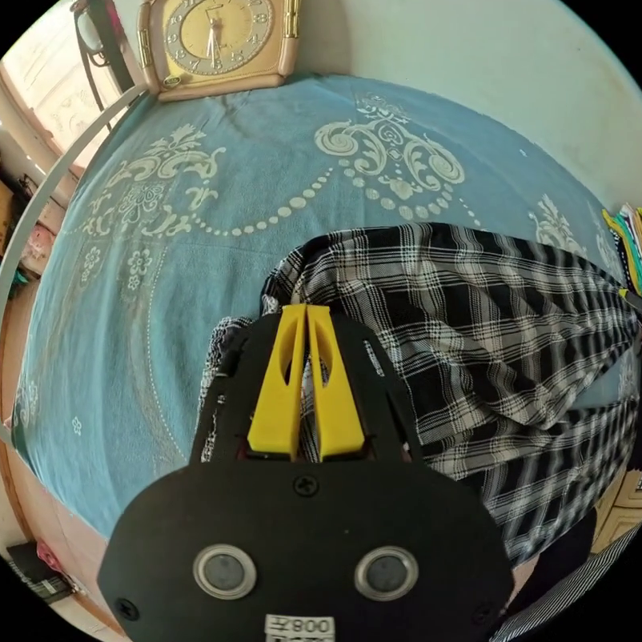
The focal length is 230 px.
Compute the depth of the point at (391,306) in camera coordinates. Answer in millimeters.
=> That's 211 millimeters.
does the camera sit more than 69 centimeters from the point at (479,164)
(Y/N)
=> N
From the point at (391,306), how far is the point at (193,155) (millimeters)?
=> The distance is about 377 millimeters.
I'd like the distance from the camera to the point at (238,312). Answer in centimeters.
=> It's about 21.6 centimeters away.
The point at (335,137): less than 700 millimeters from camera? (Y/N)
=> Y
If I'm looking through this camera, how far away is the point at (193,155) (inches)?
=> The depth is 10.6 inches.
